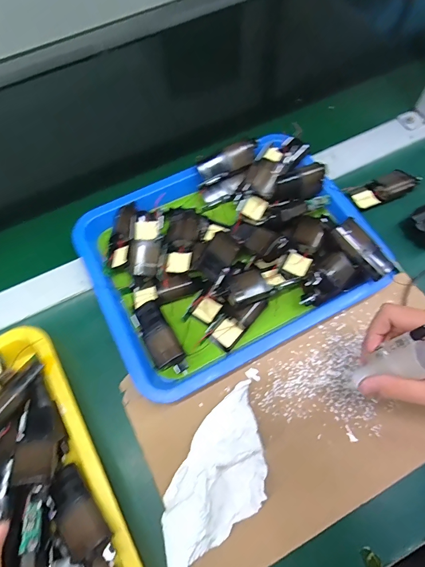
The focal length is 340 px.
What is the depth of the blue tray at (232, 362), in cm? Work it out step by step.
Edge pixels: (106, 324), (351, 202)
Real size ≈ 33.2 cm
Size in the image = √((351 - 106)² + (324 - 202)²) = 274 px
Distance = focal length × real size / size in the image = 340 × 33.2 / 274 = 41.2 cm
